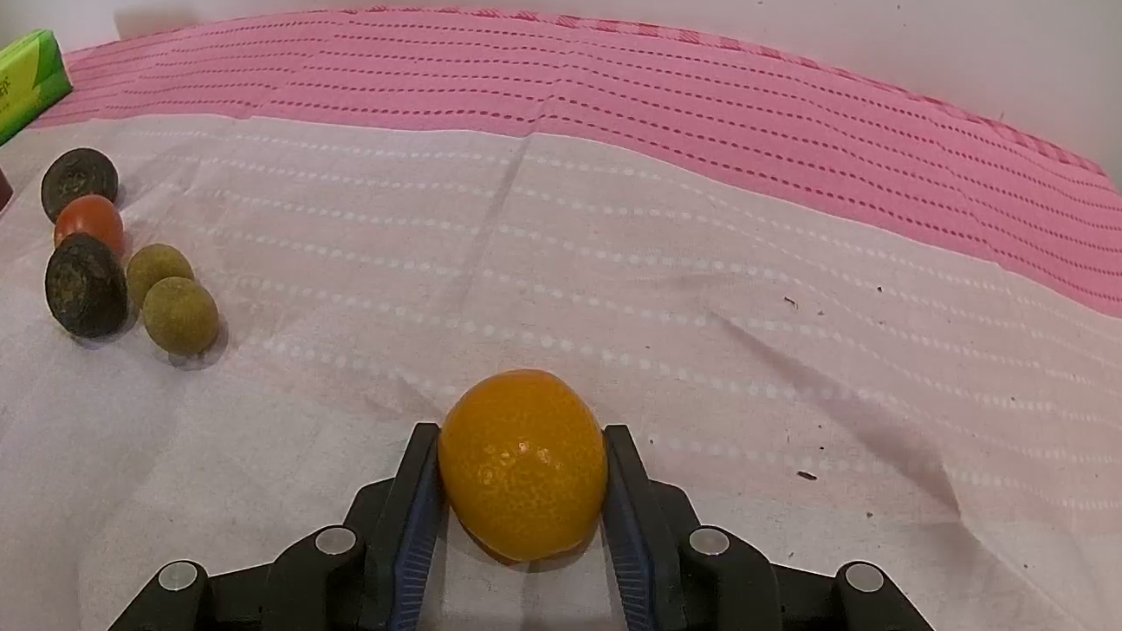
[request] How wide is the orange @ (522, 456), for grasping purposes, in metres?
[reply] 0.034 m or so.
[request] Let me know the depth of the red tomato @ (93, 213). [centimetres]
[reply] Depth: 15.5 cm.
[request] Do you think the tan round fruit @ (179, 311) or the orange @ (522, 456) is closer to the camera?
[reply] The orange is the nearer one.
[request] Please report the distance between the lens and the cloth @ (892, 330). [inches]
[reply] Around 5.9 in.
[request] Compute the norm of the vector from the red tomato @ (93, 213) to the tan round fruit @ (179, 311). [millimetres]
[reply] approx 79 mm
